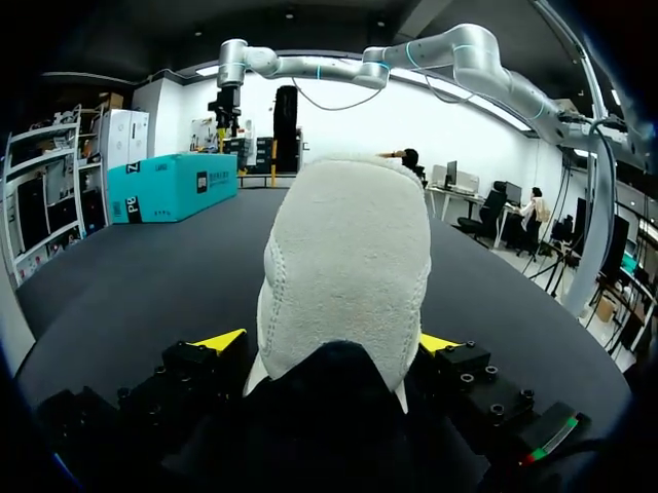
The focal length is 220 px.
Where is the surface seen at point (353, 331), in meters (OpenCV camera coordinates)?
(0.008, 0.024, 0.062)

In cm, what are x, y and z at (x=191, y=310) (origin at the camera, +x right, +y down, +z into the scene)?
(-12.1, 5.3, 16.2)

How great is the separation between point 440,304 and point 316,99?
3.326m

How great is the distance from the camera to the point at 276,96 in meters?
1.885

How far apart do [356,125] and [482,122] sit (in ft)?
8.191

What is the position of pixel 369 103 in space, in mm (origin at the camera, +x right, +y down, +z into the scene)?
(638, -2226, 2649)

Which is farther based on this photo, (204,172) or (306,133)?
(306,133)

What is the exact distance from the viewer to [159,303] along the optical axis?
0.161m

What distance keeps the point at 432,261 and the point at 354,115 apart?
3155 millimetres

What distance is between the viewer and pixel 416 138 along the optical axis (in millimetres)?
2859

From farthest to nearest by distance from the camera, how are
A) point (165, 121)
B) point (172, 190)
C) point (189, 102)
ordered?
1. point (189, 102)
2. point (165, 121)
3. point (172, 190)

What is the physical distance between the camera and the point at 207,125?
268.3 centimetres

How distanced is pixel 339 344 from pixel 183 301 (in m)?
0.181

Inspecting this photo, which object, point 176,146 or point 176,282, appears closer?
point 176,282

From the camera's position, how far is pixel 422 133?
282.6 centimetres

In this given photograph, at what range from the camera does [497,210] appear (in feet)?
7.271

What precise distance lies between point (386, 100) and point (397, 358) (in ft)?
11.771

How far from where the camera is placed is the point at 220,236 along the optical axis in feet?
1.116

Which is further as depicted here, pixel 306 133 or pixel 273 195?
pixel 306 133

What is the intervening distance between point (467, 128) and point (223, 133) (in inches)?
156.44

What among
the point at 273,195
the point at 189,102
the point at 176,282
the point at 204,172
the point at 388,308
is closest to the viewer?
the point at 388,308

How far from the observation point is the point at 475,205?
2997 millimetres

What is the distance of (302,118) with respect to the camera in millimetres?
2701
